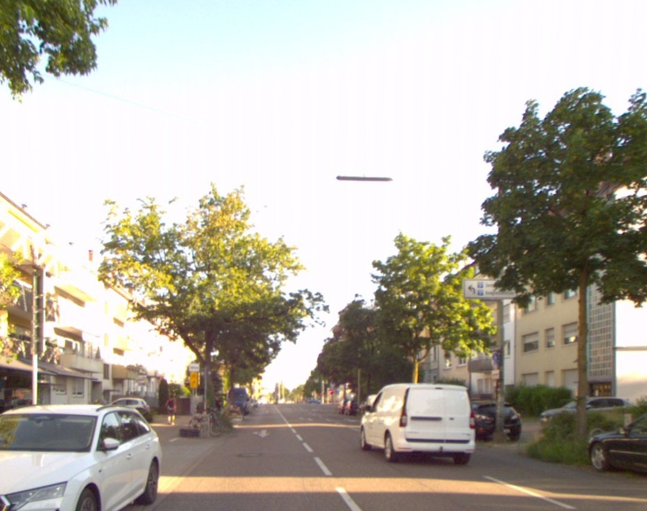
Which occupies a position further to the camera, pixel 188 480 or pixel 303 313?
pixel 303 313

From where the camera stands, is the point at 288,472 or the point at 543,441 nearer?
the point at 288,472

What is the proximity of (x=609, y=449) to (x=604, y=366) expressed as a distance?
72.2ft

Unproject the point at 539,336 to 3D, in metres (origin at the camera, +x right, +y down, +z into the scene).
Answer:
(14.39, 5.64, 39.23)

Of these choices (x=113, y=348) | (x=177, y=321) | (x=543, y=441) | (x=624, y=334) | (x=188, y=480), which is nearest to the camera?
(x=188, y=480)

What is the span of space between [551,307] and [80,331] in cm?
3143

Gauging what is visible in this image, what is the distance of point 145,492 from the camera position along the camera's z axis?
703 cm

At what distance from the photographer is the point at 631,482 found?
35.2 feet

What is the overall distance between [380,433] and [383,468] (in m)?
1.26

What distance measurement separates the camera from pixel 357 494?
8506 millimetres

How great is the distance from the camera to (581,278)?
48.0ft

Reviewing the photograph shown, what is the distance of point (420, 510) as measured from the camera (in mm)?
7307

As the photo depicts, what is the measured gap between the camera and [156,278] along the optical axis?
2406cm

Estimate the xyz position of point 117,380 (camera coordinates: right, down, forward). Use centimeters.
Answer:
(-1929, 1114, 4879)

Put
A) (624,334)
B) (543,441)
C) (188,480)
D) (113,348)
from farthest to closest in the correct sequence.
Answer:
(113,348) → (624,334) → (543,441) → (188,480)

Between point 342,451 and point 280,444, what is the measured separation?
314 centimetres

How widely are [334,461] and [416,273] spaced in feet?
58.8

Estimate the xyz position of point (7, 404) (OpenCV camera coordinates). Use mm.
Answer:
(-17229, 7681, 27517)

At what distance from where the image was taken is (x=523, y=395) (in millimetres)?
37110

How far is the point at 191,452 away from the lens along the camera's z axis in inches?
606

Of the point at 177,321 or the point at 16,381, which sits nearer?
the point at 177,321

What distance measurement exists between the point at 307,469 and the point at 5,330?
817 inches

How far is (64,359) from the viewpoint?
34.1 meters
